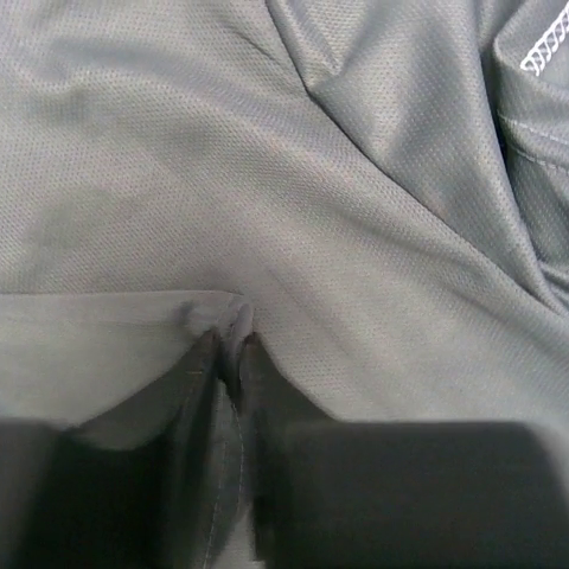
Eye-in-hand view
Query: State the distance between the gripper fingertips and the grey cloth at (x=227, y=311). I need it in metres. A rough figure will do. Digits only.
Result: 0.01
